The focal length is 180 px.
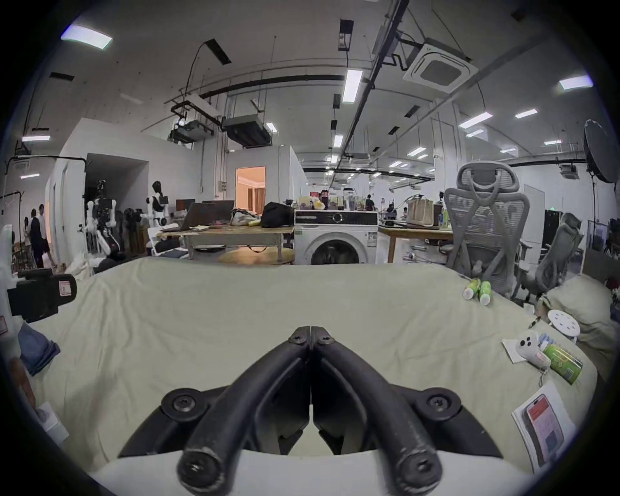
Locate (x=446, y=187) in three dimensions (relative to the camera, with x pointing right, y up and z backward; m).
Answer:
(4.547, 2.027, -4.827)

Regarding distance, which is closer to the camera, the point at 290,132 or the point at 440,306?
the point at 440,306

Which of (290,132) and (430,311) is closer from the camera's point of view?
(430,311)

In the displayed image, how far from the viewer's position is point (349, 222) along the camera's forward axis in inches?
47.96

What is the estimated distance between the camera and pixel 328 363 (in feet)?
0.23

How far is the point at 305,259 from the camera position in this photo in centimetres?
129.8

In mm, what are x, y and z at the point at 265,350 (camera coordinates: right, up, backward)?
(-90, -208, -330)

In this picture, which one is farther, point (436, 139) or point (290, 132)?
point (290, 132)

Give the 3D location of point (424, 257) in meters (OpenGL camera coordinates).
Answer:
(2.334, -0.191, -3.269)

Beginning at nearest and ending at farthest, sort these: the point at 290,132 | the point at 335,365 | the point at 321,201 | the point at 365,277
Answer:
the point at 335,365 → the point at 365,277 → the point at 321,201 → the point at 290,132

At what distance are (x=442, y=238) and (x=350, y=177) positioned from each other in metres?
7.00

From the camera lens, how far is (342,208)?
52.45 inches

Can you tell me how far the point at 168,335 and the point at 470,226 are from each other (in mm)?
1298

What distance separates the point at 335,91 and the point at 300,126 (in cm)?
228.7

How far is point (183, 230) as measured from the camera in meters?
1.05

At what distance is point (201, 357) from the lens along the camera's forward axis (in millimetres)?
282

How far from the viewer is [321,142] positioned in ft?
23.08

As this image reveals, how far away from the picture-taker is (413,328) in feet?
1.24

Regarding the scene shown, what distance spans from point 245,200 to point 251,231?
5925mm

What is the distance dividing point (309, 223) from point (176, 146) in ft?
18.67

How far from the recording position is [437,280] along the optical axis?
2.219 ft

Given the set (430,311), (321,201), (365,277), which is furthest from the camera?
(321,201)

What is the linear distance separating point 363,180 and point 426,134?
338.8 centimetres
